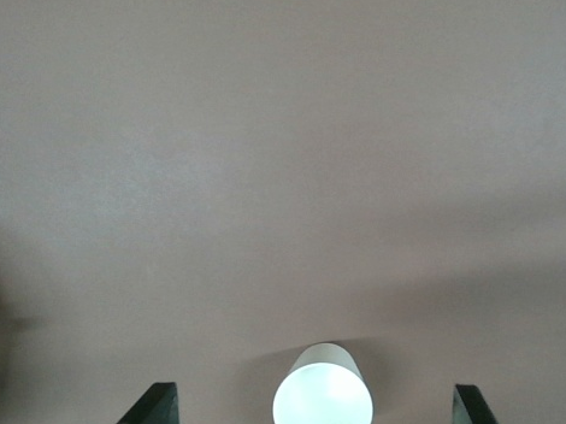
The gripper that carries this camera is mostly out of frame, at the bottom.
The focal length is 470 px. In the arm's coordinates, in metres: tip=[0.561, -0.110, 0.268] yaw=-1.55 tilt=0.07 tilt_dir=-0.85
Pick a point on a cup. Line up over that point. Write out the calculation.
Cup: pixel (323, 402)
Where the gripper would land: (318, 287)
Offset right in the image ≈ 0.002 m
Offset up in the image ≈ -0.080 m
Image right, in the arm's axes = (cos(yaw), sin(yaw)) = (cos(-1.55), sin(-1.55)) = (0.021, -1.000)
Image up, in the arm's axes = (-sin(yaw), cos(yaw)) = (1.000, 0.021)
Move = offset right * image right + offset up * image up = 0.002 * (0.021, -1.000) + (-0.080) * (1.000, 0.021) = (-0.080, -0.004) m
Target = tip + move = (0.561, -0.110) + (-0.080, -0.004) = (0.481, -0.114) m
Length of the move = sqrt((-0.080)^2 + (-0.004)^2) = 0.080 m
Lined up before moving (within 0.02 m)? 0.080 >= 0.02, so no
